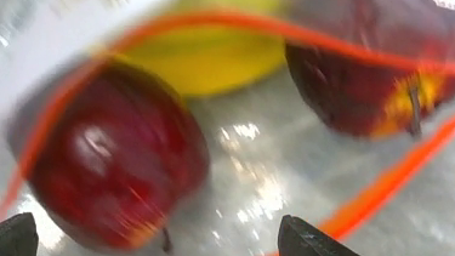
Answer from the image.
If the yellow round fruit located at (202, 61) and the dark red apple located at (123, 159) were accidentally swapped, on which side of the yellow round fruit located at (202, 61) would the dark red apple then be, left or right?

right

The gripper is over the dark red apple and must go to the yellow round fruit located at (202, 61). Which way across the image should it move, right or left?

right

